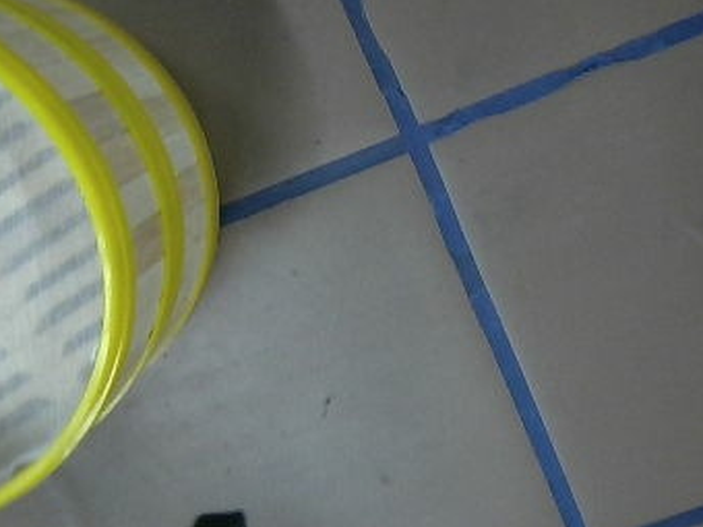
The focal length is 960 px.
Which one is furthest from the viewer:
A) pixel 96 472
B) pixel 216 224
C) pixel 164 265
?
pixel 96 472

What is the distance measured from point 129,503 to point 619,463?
258 mm

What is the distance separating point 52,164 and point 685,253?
0.945 ft

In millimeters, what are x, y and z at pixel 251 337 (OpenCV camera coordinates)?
(-50, 37, 499)

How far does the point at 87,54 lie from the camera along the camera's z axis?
1.317 feet

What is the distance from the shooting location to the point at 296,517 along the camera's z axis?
525 millimetres

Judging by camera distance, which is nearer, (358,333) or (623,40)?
(623,40)

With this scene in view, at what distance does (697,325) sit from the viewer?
0.462 m

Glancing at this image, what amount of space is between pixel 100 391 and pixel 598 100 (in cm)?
25.0

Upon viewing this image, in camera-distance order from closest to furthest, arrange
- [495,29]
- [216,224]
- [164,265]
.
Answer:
[164,265]
[495,29]
[216,224]

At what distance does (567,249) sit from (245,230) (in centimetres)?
15.9

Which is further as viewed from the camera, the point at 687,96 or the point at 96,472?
the point at 96,472

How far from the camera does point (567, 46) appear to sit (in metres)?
0.432

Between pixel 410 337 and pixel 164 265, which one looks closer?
pixel 164 265

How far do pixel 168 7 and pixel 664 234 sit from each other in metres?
0.261

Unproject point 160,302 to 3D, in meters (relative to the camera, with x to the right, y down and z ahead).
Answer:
(-0.077, 0.015, 0.408)

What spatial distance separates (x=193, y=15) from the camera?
0.455 m

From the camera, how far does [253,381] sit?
505 millimetres

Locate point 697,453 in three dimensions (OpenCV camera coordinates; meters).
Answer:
(0.177, 0.098, 0.482)

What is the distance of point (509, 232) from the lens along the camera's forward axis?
0.463 meters

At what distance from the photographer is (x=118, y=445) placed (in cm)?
52.7

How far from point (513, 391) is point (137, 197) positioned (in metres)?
0.215

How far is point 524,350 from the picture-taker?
47.9 cm
